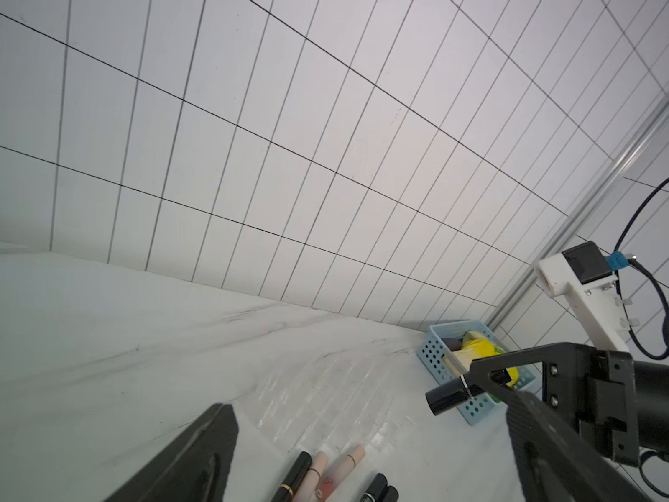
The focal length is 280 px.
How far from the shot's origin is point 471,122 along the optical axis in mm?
569

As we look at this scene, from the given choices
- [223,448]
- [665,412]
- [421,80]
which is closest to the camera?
[223,448]

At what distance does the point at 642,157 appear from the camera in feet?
2.117

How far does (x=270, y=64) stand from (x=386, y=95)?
20.4cm

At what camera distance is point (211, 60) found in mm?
438

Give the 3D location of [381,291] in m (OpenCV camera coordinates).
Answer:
(0.128, 0.098, 0.722)

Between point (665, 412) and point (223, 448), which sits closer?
point (223, 448)

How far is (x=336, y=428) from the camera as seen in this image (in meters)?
0.446

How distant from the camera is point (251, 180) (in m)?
0.530

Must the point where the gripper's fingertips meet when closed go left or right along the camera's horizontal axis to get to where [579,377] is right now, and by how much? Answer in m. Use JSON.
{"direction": "right", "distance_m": 0.169}

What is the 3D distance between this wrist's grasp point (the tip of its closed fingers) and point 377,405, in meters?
0.482

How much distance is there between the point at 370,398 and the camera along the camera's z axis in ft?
1.724

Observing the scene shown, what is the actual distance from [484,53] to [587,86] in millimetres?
287

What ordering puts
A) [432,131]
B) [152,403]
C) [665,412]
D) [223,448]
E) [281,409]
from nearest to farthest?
[223,448] → [665,412] → [152,403] → [281,409] → [432,131]

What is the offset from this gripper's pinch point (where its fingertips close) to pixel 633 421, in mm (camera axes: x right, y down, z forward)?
(174, 46, 62)

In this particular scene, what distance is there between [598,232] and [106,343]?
1.051 metres

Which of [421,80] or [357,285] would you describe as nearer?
[421,80]

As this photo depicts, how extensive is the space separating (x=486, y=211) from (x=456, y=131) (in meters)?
0.221

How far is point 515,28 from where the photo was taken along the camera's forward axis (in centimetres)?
50.7

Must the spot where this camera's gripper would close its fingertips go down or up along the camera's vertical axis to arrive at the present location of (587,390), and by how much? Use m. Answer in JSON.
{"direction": "down", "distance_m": 0.040}

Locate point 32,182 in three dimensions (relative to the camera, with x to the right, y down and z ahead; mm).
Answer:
(-452, -97, 463)

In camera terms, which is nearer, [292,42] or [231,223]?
[292,42]

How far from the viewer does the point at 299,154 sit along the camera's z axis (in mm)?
526

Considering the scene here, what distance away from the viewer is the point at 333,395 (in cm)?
49.2

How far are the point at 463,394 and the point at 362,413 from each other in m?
0.305

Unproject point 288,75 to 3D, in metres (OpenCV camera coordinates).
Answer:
(-0.072, -0.267, 0.467)

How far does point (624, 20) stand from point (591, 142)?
0.759 feet
